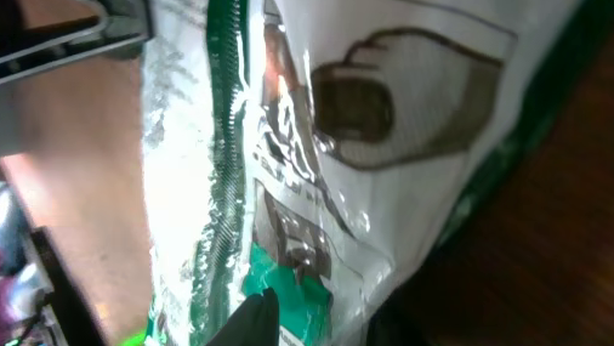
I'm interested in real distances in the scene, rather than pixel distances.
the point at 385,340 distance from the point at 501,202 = 1.3 inches
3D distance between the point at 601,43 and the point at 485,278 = 1.7 inches
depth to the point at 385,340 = 2.8 inches
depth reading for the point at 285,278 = 3.9 inches
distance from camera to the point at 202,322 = 5.8 inches
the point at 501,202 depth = 2.6 inches
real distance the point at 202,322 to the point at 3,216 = 73.2 inches
